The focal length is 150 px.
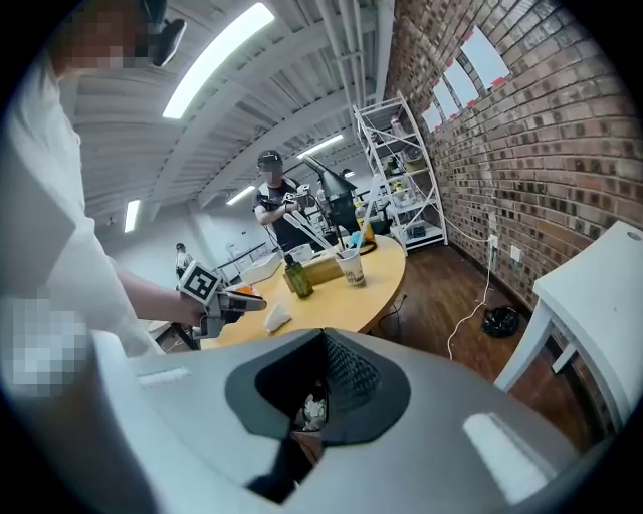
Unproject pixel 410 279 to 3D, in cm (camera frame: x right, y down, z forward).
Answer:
(93.4, 25.6, 147.7)

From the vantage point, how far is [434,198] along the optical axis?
1.61m

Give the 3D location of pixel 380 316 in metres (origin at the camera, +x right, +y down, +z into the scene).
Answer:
(0.131, 0.140, 0.321)

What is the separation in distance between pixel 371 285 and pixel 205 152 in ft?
13.13

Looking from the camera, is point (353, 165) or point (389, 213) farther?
point (353, 165)

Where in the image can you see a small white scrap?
(314,406)

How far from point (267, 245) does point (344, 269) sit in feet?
16.18

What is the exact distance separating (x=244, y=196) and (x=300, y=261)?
18.674 feet

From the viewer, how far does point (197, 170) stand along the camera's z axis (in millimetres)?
2763

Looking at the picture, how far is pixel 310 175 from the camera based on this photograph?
14.147ft

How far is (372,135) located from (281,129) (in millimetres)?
2381

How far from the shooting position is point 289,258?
483 millimetres

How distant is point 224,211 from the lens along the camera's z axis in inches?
184.67

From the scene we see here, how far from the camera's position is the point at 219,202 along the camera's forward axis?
456.6cm

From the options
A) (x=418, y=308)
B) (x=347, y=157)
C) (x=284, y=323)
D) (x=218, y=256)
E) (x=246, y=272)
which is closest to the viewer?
(x=284, y=323)

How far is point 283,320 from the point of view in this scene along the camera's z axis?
40.2 centimetres

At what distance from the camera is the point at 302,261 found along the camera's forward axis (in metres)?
0.57

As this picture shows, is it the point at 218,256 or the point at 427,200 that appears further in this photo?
the point at 218,256
